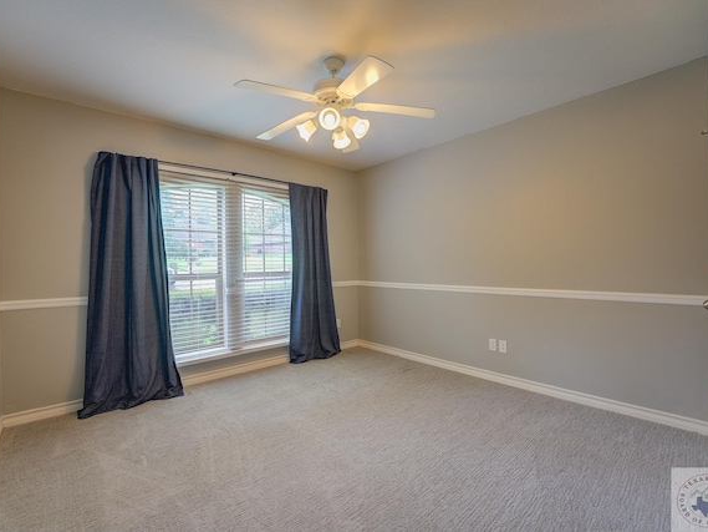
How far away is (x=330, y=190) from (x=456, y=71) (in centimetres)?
233

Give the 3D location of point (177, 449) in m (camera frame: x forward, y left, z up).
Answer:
(2.08, 1.12, -1.15)

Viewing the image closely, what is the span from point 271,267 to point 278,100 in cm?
181

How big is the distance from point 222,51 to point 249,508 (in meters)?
2.53

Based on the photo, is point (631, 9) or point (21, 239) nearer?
point (631, 9)

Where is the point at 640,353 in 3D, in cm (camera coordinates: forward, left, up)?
(249, -207, -63)

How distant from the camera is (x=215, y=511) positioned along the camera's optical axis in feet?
5.11

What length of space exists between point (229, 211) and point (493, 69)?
265cm

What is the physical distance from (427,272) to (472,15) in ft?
8.24

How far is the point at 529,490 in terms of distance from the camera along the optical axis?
67.6 inches

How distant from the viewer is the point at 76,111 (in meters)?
2.62

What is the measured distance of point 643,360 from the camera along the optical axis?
2.48 meters

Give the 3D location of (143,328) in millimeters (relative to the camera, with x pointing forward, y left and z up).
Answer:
(2799, 1794, -529)

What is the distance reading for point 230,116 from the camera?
2.91 meters

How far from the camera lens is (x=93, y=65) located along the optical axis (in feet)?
6.96

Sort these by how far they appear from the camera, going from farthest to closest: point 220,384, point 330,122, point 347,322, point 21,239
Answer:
point 347,322, point 220,384, point 21,239, point 330,122

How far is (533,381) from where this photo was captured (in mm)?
3033

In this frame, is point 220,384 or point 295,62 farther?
point 220,384

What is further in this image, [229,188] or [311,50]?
[229,188]

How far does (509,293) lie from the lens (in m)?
3.19

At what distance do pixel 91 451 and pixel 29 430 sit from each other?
2.26 ft

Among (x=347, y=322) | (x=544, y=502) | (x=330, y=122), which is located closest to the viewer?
(x=544, y=502)

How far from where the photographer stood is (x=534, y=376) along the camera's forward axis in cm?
303
